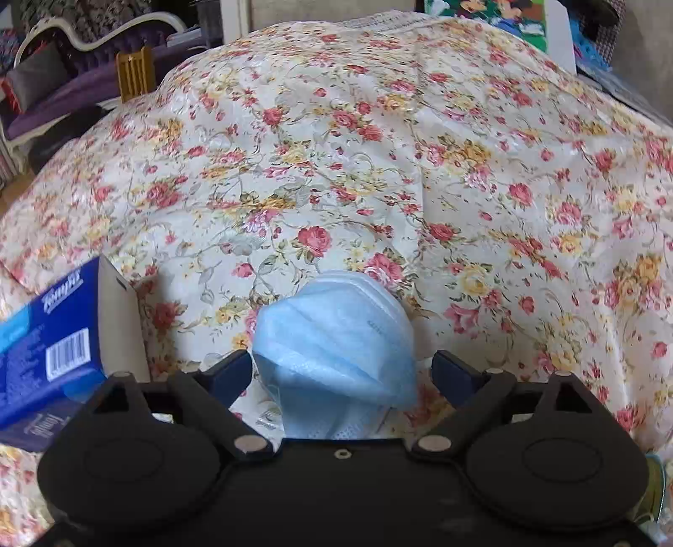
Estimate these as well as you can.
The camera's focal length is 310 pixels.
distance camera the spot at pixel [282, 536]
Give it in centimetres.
3.4 cm
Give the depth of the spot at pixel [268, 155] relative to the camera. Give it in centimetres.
31.1 cm
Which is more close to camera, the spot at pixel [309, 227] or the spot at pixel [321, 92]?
the spot at pixel [309, 227]
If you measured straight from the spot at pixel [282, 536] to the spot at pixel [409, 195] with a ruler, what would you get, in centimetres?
27.8 cm
